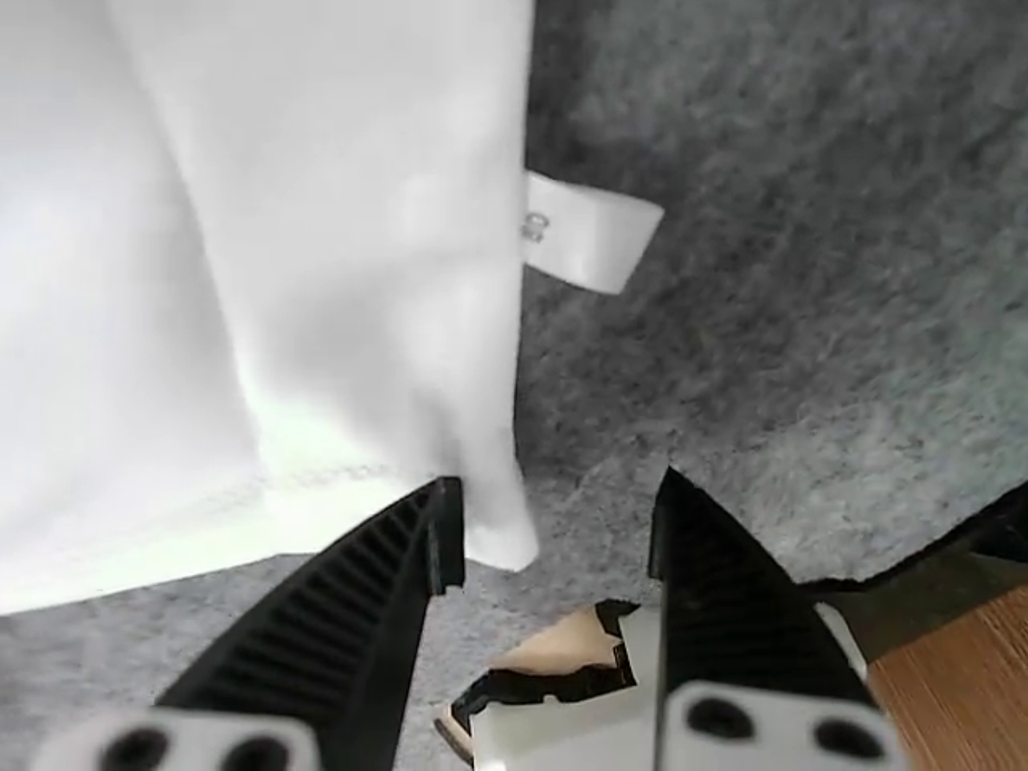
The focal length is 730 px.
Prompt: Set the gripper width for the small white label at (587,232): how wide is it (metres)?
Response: approx. 0.019 m

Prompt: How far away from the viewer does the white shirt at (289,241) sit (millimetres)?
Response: approx. 104 mm

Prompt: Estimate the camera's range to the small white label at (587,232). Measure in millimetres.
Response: approx. 106 mm

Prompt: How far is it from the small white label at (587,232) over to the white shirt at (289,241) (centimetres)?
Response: approx. 4.3 cm

